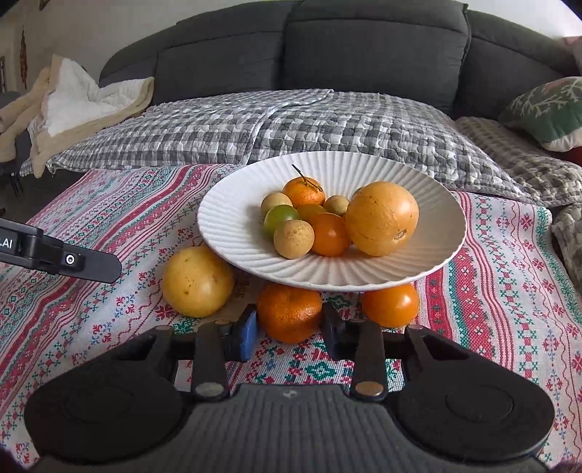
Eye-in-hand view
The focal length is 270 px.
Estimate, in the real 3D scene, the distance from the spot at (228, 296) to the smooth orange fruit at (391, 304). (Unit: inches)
4.0
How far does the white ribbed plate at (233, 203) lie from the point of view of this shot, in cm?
22.6
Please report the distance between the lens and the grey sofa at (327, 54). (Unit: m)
0.660
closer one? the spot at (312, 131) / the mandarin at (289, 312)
mandarin at (289, 312)
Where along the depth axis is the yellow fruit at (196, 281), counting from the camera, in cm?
15.4
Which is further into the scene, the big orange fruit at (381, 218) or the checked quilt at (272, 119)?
checked quilt
